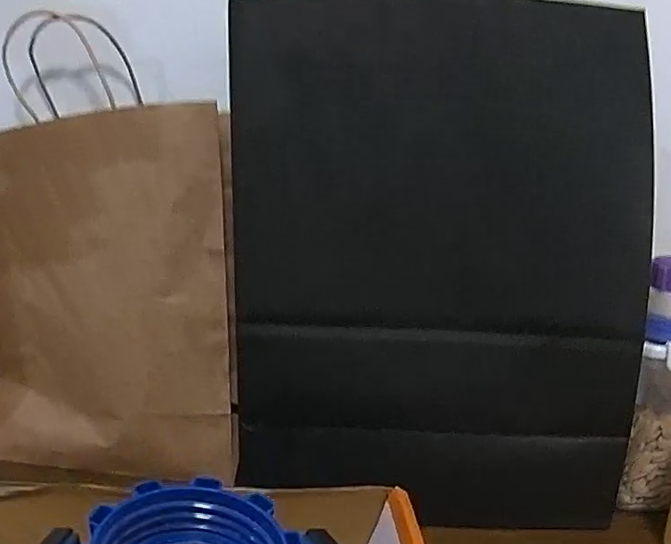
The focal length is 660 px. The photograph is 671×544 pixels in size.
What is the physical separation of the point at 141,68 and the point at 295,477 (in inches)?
12.68

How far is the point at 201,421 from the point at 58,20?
33.6 cm

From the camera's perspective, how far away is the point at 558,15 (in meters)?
0.354

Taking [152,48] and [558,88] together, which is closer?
[558,88]

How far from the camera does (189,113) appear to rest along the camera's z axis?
43.6cm

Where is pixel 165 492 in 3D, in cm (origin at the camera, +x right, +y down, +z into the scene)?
(-3.7, 4.9, 13.8)

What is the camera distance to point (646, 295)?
372mm

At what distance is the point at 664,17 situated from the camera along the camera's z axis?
0.450 metres

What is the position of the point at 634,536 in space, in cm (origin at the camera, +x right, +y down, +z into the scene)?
(20.8, 16.2, 38.5)

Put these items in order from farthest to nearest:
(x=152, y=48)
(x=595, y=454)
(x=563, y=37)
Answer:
(x=152, y=48) → (x=595, y=454) → (x=563, y=37)

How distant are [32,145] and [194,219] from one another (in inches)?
5.46

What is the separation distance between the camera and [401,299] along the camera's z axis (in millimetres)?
387

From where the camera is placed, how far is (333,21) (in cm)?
36.7

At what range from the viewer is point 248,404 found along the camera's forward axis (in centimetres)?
40.2

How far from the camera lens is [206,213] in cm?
44.2

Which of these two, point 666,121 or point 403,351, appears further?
point 666,121

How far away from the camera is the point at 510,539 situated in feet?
1.271

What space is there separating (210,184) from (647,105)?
287 millimetres

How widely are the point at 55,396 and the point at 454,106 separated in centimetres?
34.8

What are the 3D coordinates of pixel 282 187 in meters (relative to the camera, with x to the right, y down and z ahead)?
(-0.029, -0.049, 0.381)

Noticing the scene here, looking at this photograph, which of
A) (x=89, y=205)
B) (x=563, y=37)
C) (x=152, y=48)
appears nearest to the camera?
(x=563, y=37)

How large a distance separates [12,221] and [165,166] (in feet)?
0.434

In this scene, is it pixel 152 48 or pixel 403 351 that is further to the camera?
pixel 152 48
